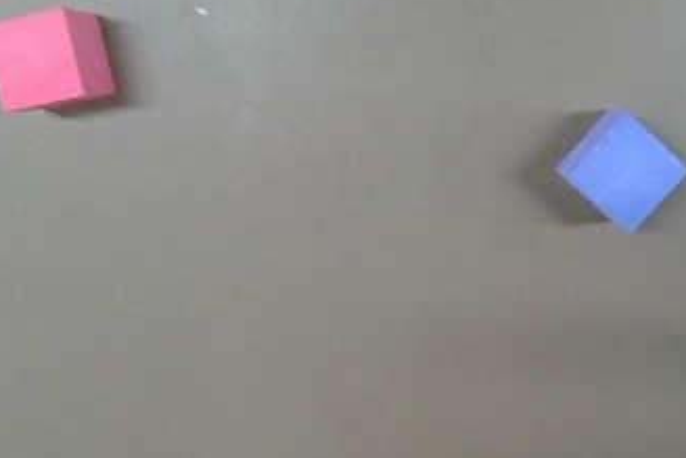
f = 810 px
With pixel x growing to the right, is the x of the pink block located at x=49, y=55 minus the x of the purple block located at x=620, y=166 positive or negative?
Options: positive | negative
negative
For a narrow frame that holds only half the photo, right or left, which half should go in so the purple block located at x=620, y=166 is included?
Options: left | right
right
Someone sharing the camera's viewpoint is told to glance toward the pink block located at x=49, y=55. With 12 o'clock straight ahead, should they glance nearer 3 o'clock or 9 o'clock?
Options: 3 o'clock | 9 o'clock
9 o'clock
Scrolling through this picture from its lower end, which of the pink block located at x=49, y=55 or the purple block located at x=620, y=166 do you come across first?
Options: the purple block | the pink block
the purple block
